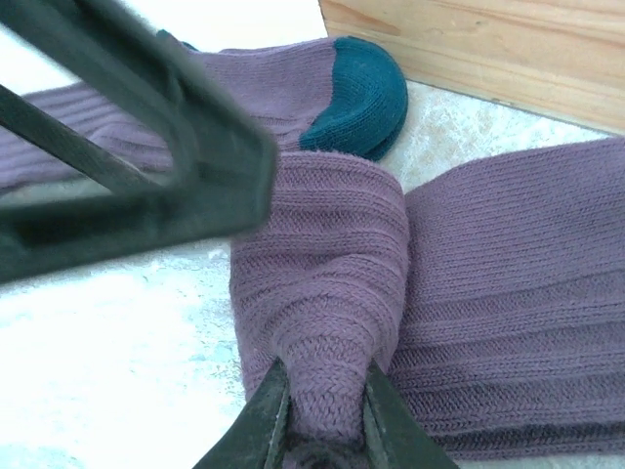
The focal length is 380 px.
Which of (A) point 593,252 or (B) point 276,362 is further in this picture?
(A) point 593,252

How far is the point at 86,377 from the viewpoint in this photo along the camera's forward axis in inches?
5.92

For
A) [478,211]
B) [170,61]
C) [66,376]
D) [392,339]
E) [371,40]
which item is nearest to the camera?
[170,61]

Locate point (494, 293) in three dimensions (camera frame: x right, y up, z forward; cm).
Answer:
(5.3, -1.7, 11.2)

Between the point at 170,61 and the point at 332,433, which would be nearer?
the point at 170,61

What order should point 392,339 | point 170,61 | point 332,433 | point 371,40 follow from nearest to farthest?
point 170,61 → point 332,433 → point 392,339 → point 371,40

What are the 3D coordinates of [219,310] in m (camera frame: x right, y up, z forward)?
(-0.038, -0.029, 0.148)

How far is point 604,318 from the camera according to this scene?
10.1 cm

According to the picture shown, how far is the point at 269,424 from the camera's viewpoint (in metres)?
0.062

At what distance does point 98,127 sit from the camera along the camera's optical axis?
209 mm

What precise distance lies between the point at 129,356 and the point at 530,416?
0.457 ft

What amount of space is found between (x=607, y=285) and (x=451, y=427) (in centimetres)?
5.8

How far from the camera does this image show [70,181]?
0.166 m

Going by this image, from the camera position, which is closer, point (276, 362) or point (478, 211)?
point (276, 362)

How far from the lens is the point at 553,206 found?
11.5cm

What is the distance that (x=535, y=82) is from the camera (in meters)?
0.139

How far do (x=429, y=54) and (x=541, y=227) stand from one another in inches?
3.49

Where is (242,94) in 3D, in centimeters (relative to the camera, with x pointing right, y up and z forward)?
(-3.8, 7.2, 19.5)

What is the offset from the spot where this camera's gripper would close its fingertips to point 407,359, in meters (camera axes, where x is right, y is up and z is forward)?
(0.024, -0.001, 0.015)

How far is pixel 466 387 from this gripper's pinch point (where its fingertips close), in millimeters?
40

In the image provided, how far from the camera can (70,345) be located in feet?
0.527

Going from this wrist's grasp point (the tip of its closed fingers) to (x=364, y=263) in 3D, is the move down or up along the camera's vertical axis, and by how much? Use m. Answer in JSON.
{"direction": "up", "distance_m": 0.028}

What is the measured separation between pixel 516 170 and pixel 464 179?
0.016 metres

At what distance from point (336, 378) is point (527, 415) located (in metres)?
0.059

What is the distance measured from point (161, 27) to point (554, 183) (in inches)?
11.30

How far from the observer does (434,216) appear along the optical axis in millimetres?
128

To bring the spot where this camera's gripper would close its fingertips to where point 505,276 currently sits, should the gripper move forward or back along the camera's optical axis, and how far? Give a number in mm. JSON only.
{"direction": "forward", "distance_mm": 18}
